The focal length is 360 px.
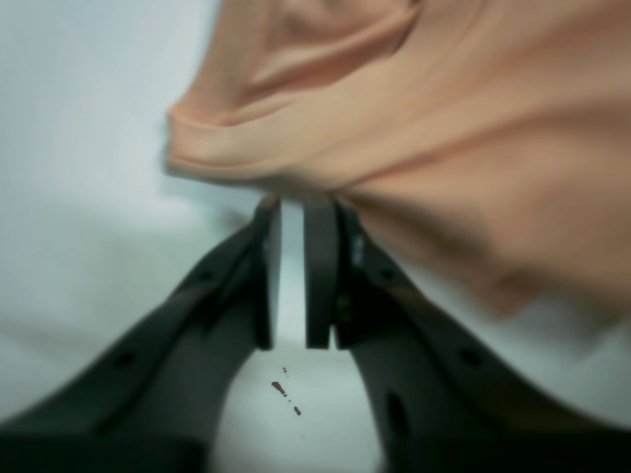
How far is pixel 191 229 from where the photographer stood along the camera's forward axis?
0.682 feet

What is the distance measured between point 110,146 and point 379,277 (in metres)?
0.208

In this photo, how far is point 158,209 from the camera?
8.39 inches

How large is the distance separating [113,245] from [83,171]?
0.173 feet

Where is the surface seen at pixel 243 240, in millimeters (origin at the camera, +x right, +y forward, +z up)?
(-20, 100, -1)

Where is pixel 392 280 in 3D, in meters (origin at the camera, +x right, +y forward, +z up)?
(0.018, 0.084, -0.010)

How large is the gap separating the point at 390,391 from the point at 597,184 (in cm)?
12.7

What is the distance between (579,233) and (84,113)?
276 millimetres

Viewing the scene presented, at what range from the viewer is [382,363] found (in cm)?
8.2

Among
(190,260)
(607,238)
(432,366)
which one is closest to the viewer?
(432,366)

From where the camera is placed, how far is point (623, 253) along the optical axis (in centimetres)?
14.2

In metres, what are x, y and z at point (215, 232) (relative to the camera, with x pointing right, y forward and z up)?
(-0.057, 0.203, 0.002)

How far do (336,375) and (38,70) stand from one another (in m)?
0.273

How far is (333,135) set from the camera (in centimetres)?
16.3

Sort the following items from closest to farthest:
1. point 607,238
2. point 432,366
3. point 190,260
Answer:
1. point 432,366
2. point 607,238
3. point 190,260

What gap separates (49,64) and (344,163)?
21.5cm

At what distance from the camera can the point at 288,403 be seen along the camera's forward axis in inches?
7.90

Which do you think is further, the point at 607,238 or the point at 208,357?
the point at 607,238

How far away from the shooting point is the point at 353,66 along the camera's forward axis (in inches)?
6.40

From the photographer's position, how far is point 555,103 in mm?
145

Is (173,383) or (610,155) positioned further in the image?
(610,155)

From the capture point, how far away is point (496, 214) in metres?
0.149
